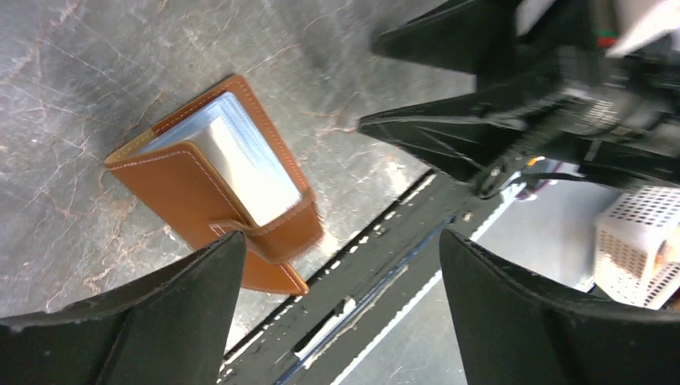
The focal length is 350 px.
Q: how far do I still have to push forward to be even with the card holder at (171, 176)
[A] 87 mm
[B] 61 mm
[C] 30 mm
[D] 43 mm
A: [C]
Q: How far across, left or right, is the card holder from the jaws?
[A] right: 81 mm
[B] left: 81 mm
A: [B]
